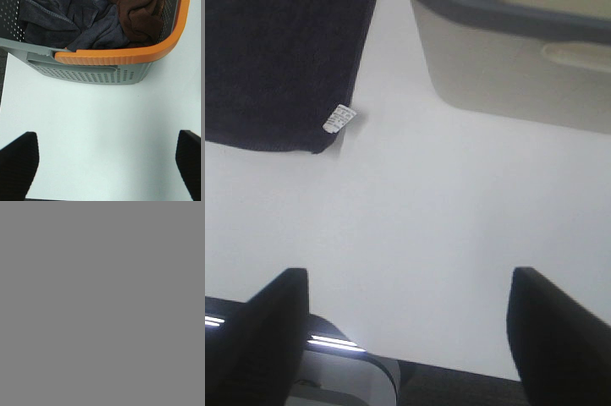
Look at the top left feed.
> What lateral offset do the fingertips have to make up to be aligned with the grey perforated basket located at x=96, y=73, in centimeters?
Looks like 1.4 cm to the left.
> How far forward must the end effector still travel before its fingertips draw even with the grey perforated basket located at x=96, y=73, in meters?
Approx. 0.201 m.
